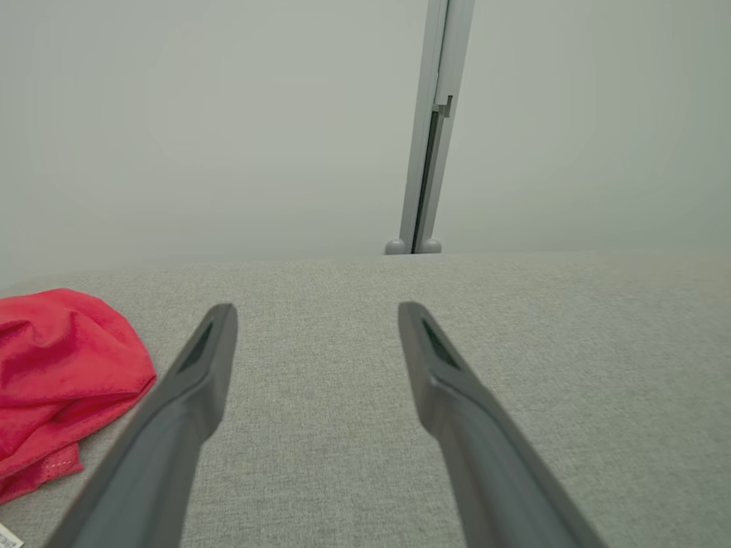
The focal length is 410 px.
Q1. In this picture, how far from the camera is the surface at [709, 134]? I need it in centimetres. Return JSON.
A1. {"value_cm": 82.0}

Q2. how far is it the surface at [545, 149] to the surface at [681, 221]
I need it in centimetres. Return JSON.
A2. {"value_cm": 39.1}

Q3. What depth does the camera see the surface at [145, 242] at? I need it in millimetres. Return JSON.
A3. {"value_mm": 724}

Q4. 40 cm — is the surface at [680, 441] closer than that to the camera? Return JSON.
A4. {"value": true}

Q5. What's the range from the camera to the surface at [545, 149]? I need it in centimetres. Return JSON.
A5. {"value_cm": 77.7}

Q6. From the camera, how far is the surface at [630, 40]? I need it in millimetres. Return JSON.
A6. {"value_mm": 706}

